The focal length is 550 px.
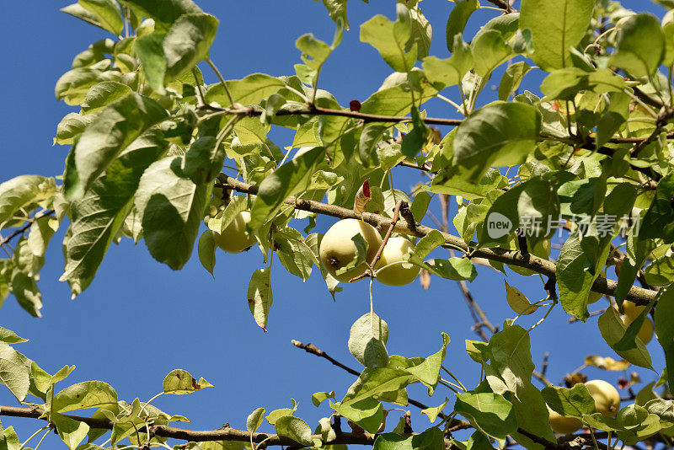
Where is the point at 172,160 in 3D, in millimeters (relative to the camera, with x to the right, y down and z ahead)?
(-319, -125, 1063)

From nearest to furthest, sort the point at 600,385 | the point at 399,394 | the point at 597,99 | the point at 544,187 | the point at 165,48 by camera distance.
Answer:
1. the point at 165,48
2. the point at 544,187
3. the point at 597,99
4. the point at 399,394
5. the point at 600,385

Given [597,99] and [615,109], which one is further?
[597,99]

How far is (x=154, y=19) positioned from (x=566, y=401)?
152cm

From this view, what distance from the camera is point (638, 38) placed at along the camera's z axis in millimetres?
897

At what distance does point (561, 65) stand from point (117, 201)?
3.00 ft

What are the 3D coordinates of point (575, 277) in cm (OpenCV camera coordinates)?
(60, 13, 139)

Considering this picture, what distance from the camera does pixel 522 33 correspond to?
1011 mm

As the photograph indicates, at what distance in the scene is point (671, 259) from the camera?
1599 mm

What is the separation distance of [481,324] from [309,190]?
2.27 m

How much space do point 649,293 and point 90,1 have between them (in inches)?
72.8

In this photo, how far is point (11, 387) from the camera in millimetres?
1855

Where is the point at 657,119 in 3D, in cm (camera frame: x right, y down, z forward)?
(61, -20, 104)

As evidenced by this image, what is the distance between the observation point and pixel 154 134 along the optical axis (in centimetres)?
111

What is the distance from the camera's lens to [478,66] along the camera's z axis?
1.16m

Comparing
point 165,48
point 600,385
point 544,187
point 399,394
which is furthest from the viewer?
point 600,385

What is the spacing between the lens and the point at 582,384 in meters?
1.61

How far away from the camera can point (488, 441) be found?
4.88ft

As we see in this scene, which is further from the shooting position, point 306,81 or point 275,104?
point 306,81

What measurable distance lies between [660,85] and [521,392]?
885 mm

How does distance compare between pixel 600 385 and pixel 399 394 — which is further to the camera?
pixel 600 385

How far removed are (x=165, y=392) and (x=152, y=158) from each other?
53.2 inches

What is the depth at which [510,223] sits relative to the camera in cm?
130
